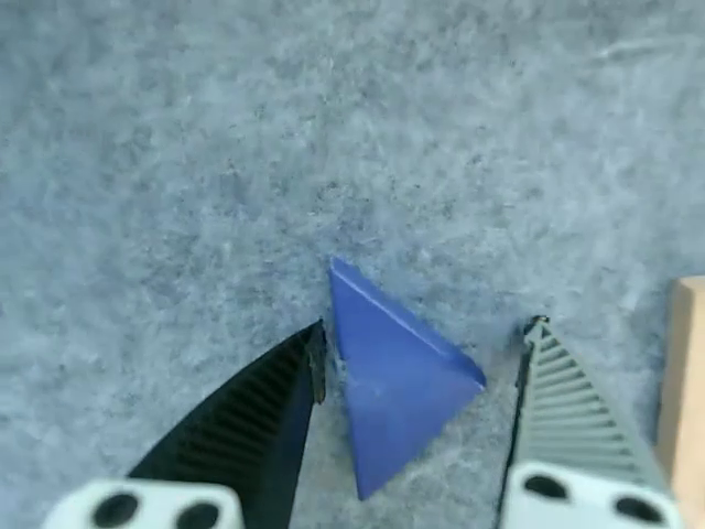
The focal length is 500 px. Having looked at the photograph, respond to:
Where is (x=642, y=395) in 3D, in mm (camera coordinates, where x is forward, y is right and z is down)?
(126, 73, 33)

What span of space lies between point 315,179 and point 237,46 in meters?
0.031

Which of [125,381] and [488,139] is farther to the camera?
[125,381]

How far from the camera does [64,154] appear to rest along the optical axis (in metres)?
0.110

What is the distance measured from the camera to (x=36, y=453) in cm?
13.7

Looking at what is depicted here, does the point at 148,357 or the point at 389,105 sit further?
the point at 148,357

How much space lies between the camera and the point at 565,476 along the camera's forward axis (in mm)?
74

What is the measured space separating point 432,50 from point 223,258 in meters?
0.065

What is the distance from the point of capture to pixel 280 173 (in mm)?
110

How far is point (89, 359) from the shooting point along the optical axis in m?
0.127

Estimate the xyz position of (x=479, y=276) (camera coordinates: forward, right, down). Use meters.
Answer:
(0.117, 0.030, 0.003)

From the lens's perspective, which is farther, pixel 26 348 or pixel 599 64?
pixel 26 348

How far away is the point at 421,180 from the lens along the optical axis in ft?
0.361

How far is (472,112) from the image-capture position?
0.345ft

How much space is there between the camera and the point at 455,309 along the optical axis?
120mm

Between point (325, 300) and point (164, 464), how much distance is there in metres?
0.051

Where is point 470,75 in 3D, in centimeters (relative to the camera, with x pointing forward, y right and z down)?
(10.3, 2.4, -3.9)

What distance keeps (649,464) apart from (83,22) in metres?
0.131

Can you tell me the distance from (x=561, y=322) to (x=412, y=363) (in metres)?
0.038

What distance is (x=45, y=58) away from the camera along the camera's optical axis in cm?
10.4

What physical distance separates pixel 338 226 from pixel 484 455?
74 millimetres
